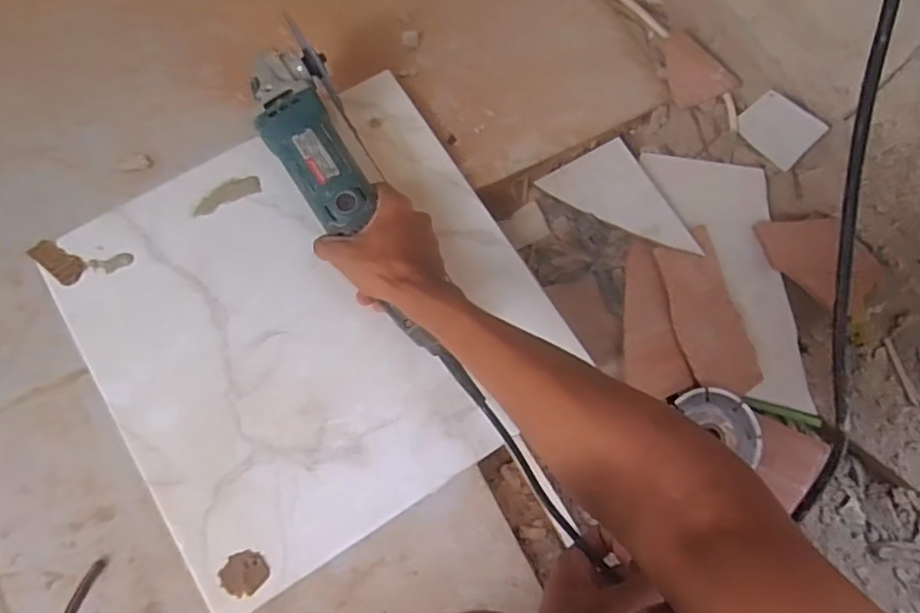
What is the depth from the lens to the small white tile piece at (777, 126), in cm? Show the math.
Edges: (751, 104), (807, 151)
Real size parallel to the image plane ≈ 7.8 cm
Size in pixels = √((807 − 751)² + (151 − 104)²) = 73 px
Focal length ≈ 610 px
Distance from the camera = focal length × real size / size in pixels = 610 × 7.8 / 73 = 65.2 cm
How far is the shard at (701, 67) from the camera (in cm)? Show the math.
Edges: (670, 31), (732, 92)
Real size parallel to the image plane ≈ 9.9 cm
Size in pixels = √((732 − 670)² + (92 − 31)²) = 87 px
Distance from the camera = focal length × real size / size in pixels = 610 × 9.9 / 87 = 69.4 cm
